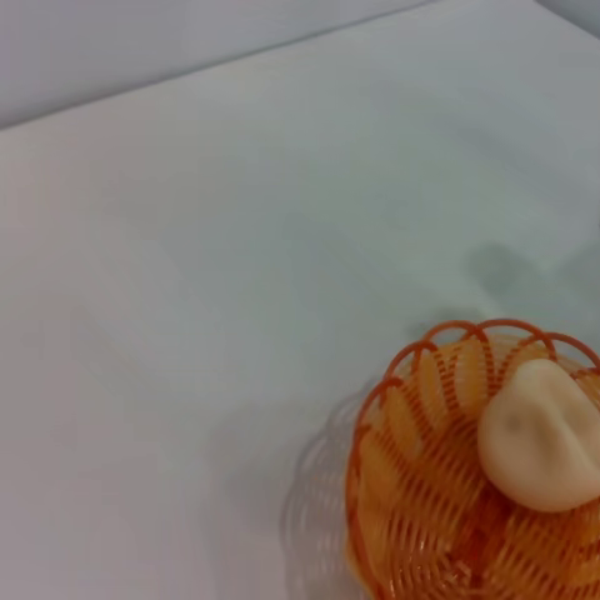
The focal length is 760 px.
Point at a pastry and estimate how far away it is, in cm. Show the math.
Pixel: (544, 438)
Edge pixels: (496, 394), (597, 496)
Size in pixels = √((597 − 496)² + (496 − 394)²) = 144 px
Physical size ≈ 5.9 cm
Distance from the camera = focal length × physical size / size in pixels = 760 × 5.9 / 144 = 31.1 cm
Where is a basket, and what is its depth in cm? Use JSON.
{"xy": [410, 499], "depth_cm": 32.4}
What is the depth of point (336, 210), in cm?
46.7
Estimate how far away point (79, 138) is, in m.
0.432
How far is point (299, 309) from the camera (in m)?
0.396
